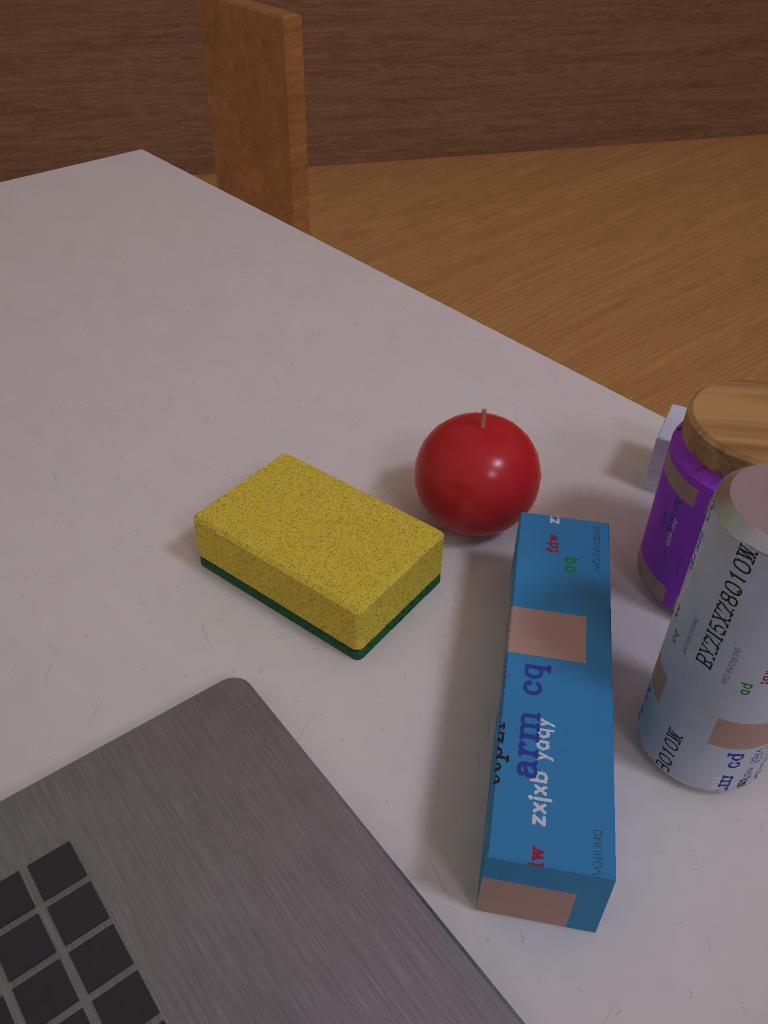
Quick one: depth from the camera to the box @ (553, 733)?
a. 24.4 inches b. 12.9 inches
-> b.
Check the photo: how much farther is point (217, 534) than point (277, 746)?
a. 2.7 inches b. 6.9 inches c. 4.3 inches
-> a.
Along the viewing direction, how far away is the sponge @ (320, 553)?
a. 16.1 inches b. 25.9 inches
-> a.
